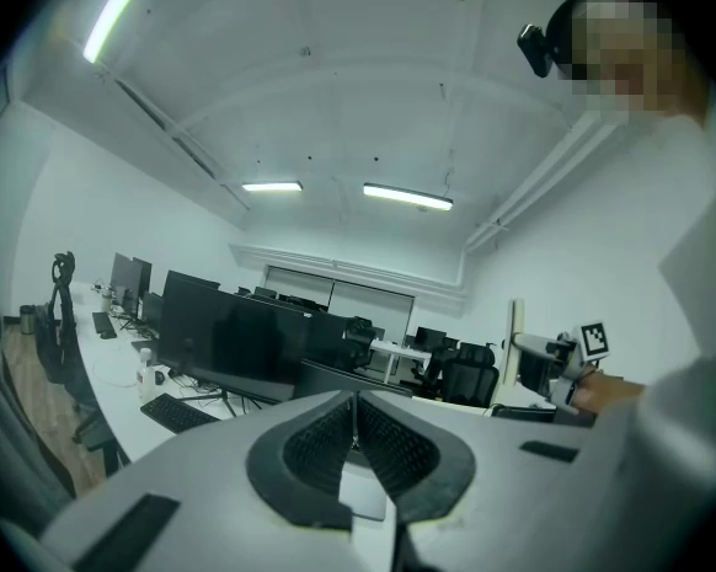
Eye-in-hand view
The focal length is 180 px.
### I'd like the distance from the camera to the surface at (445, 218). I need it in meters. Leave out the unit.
3.265

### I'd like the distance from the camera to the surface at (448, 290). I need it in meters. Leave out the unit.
3.217

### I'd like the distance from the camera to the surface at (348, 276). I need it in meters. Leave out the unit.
3.641

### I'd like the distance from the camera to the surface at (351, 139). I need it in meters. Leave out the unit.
2.223

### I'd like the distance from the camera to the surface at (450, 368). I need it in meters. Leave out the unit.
1.348

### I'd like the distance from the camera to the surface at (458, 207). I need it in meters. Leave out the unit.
2.890

